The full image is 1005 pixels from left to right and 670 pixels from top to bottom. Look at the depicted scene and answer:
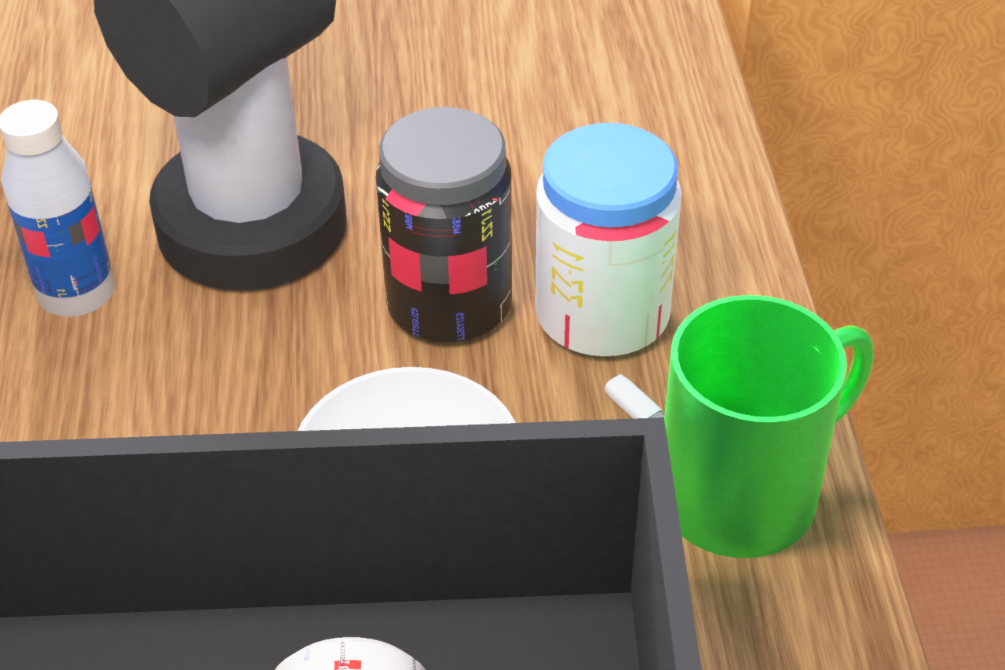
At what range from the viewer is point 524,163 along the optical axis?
99.9 cm

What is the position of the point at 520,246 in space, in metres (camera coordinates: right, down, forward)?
(0.010, -0.052, 0.946)

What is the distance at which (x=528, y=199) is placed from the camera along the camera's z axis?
3.198 ft

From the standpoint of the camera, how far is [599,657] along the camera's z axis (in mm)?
745

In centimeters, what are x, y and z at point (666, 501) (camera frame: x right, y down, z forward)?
(6.8, 6.9, 66.1)

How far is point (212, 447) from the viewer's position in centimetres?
68.3

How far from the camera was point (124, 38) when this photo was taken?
2.728 ft

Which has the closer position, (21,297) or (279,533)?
(279,533)

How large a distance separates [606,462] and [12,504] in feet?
0.86

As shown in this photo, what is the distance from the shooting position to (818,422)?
2.387 ft

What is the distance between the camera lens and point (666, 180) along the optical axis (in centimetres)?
81.5

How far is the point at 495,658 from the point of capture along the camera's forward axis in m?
0.75

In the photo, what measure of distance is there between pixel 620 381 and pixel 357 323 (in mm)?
155

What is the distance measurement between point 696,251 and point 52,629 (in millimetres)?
420

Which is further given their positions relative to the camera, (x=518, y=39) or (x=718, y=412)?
(x=518, y=39)

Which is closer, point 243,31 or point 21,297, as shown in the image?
point 243,31

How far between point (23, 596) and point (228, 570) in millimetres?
99
